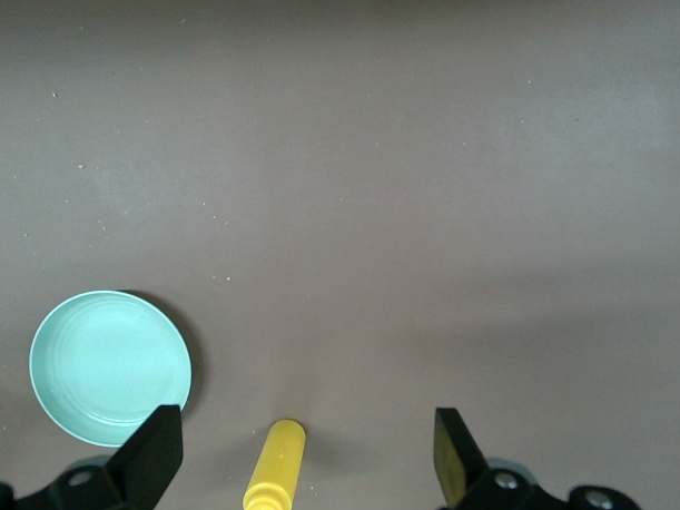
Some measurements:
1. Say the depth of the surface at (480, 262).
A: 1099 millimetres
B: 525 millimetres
B: 525 millimetres
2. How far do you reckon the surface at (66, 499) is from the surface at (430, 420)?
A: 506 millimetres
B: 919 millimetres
A: 506 millimetres
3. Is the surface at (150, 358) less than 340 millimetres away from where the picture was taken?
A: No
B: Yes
A: No
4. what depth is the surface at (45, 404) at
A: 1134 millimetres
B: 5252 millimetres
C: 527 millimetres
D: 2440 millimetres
C: 527 millimetres
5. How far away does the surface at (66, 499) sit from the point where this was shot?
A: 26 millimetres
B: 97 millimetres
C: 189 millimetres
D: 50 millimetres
B: 97 millimetres
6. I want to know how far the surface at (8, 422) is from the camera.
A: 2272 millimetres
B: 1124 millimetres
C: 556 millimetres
C: 556 millimetres
